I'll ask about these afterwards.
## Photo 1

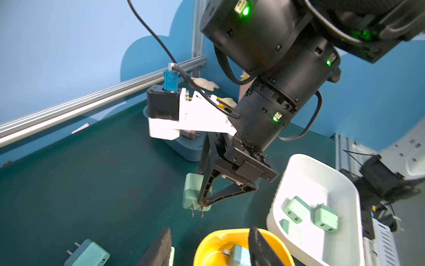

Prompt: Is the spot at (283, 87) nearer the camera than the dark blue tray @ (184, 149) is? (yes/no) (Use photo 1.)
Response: Yes

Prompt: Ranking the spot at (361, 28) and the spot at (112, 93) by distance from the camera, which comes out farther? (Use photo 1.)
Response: The spot at (112, 93) is the more distant one.

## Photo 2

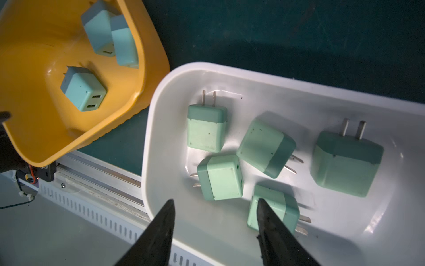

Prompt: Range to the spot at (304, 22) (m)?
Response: Roughly 0.148 metres.

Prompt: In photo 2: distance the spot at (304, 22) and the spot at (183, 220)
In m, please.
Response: Looks like 0.226 metres.

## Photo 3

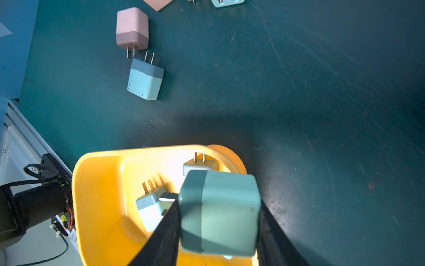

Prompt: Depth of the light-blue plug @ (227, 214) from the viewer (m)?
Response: It's 0.079 metres away.

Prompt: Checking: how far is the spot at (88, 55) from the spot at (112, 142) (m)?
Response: It comes to 0.163 metres.

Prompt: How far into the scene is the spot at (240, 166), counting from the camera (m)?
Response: Roughly 0.176 metres.

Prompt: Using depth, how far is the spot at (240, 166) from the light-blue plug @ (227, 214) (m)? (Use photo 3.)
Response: Approximately 0.100 metres.

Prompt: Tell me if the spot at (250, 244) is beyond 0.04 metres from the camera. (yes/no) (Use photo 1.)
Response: Yes

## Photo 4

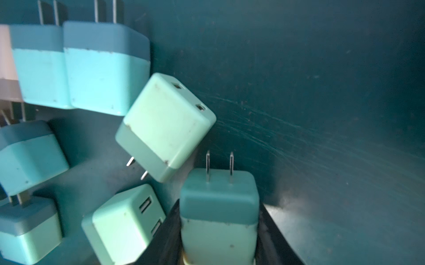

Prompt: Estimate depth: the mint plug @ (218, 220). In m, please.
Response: It's 0.074 metres away.

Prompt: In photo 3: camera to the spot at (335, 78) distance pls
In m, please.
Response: Roughly 0.152 metres from the viewpoint.

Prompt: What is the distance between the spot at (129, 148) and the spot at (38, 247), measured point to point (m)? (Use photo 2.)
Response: ~0.374 metres

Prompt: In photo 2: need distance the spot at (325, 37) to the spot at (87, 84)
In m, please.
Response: I get 0.287 metres.

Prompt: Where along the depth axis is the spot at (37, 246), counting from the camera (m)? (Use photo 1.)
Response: Roughly 0.249 metres from the viewpoint.

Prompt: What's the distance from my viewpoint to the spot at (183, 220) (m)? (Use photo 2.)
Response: Around 0.160 metres.

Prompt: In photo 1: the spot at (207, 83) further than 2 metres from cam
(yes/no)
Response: No

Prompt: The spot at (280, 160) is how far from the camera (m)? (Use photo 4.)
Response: 0.094 metres or so.

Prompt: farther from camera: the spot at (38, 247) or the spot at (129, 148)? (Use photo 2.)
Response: The spot at (38, 247), I'd say.

